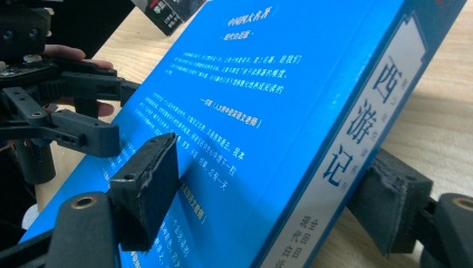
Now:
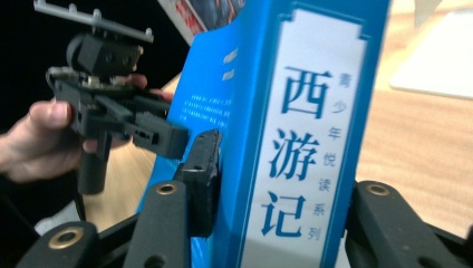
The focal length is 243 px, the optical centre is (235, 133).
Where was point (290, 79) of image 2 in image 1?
moved
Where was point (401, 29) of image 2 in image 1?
out of view
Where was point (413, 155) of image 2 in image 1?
hidden
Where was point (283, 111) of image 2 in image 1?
moved
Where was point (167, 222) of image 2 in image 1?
on the gripper
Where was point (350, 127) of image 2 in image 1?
moved
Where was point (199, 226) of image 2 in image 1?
on the gripper
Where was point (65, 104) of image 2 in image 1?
out of view
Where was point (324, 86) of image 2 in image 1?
moved
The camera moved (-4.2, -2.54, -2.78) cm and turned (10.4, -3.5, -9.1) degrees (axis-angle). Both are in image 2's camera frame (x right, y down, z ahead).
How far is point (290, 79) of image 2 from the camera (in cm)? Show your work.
In image 1: it moved, so can't triangulate
Estimated depth ≈ 6.1 cm
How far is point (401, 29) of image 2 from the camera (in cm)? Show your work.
In image 1: out of view, so can't triangulate
Estimated depth ≈ 29.5 cm
